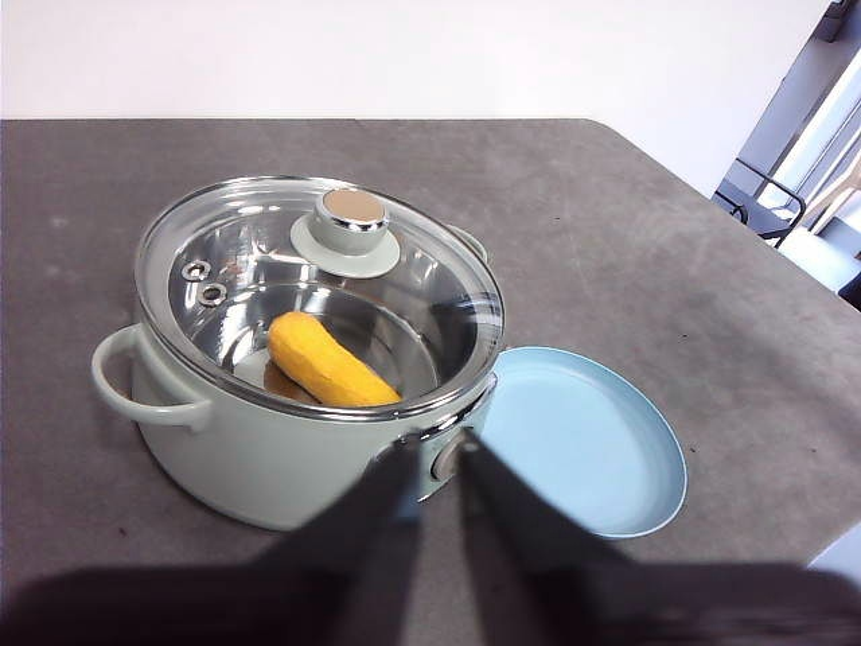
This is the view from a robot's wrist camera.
What is the distance that the fingertips are from the yellow-orange corn at [330, 362], in cm? Digits only.
Answer:
29.0
